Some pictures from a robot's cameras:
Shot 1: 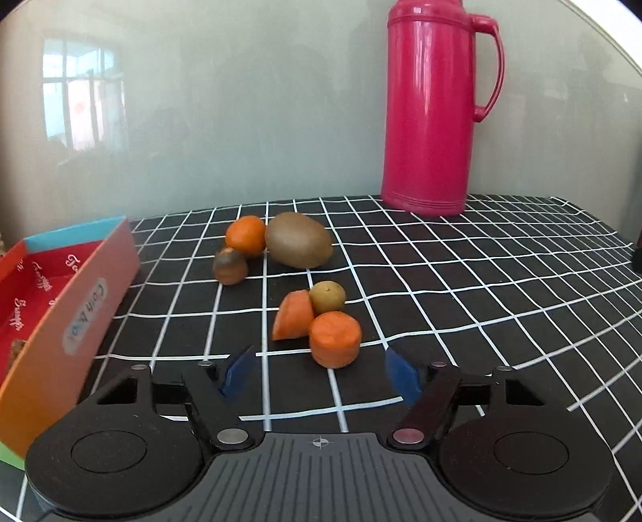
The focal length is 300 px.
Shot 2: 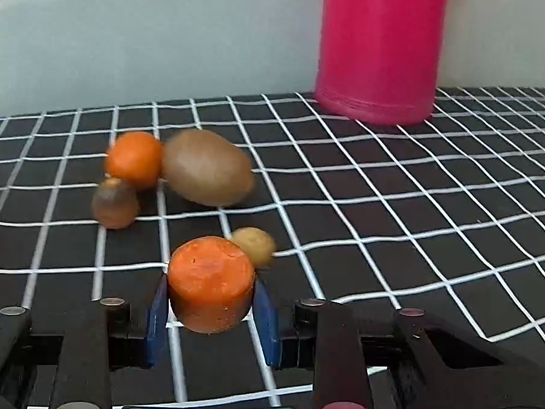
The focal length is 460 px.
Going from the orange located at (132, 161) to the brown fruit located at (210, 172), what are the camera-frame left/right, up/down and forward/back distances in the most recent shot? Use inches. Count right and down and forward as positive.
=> [2.0, 0.3, -0.7]
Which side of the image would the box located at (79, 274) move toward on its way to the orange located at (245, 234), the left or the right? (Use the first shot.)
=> right
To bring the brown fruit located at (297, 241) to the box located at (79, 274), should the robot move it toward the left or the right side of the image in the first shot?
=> left
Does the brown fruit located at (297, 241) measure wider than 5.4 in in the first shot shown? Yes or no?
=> no
